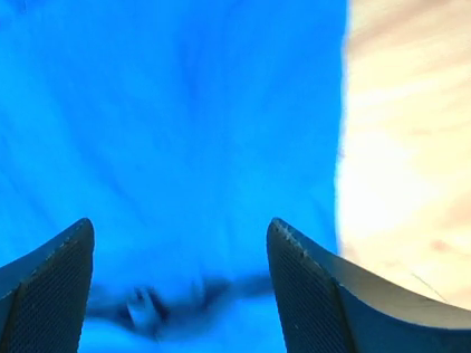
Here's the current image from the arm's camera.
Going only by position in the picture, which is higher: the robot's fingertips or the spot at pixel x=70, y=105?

In the picture, the spot at pixel x=70, y=105 appears higher than the robot's fingertips.

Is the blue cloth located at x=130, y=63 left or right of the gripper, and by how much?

Estimate: 28mm left.

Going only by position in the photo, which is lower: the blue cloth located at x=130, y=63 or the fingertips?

In the photo, the fingertips appear lower than the blue cloth located at x=130, y=63.

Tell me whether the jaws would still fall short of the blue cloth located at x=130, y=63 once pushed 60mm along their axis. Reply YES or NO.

YES.

